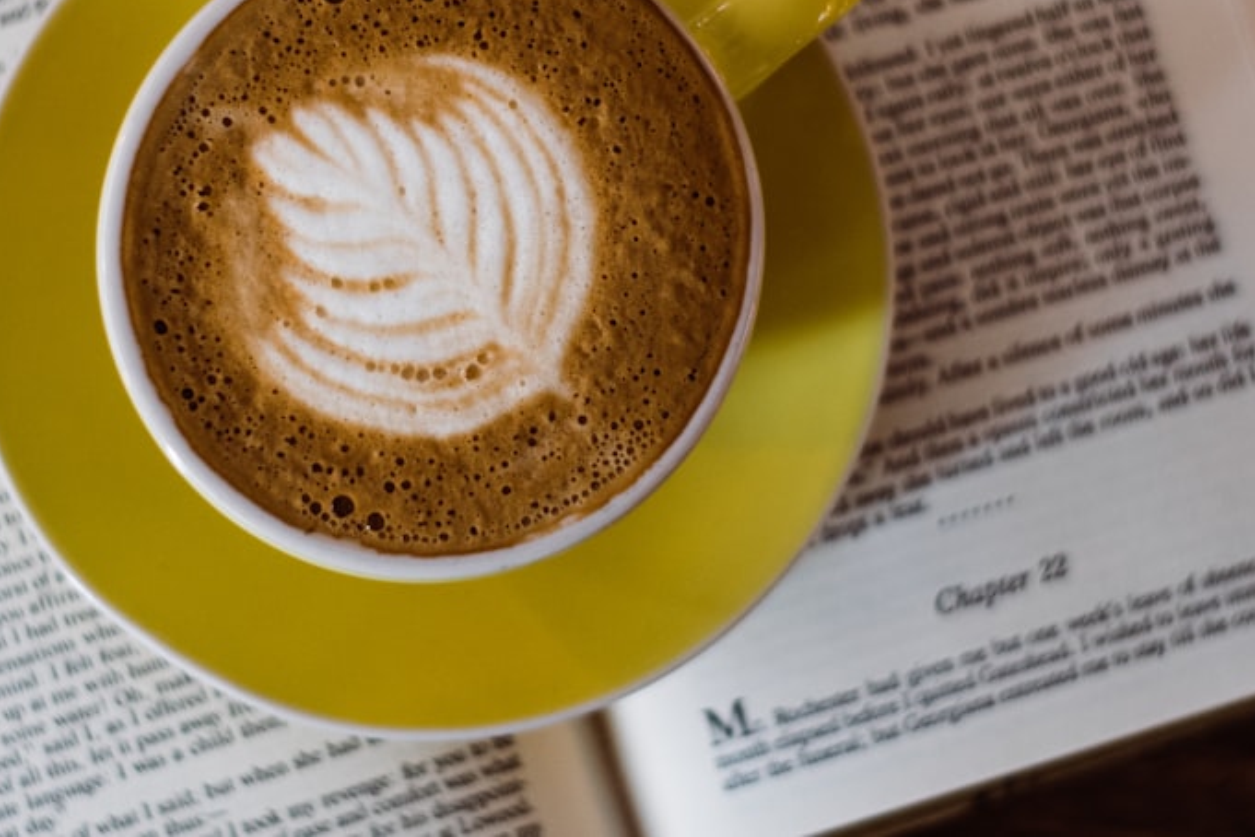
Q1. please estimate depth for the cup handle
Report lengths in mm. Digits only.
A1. 270

